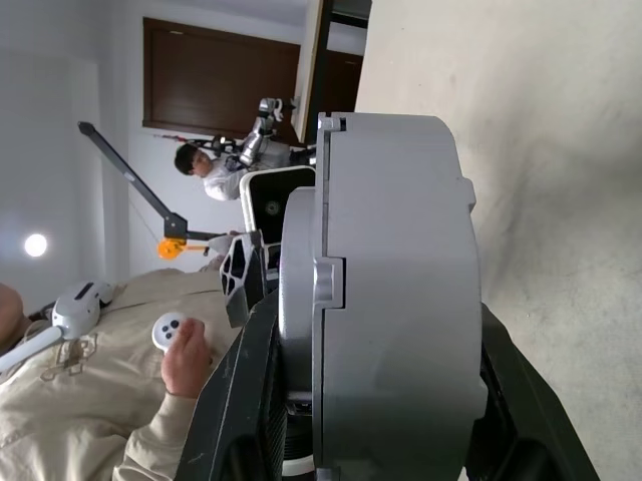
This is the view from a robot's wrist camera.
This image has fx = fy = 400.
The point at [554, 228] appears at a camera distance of 7.7 in.
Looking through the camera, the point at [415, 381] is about 2.4 in away.
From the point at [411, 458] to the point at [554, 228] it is 6.9 in.
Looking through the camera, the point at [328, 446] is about 2.5 in away.
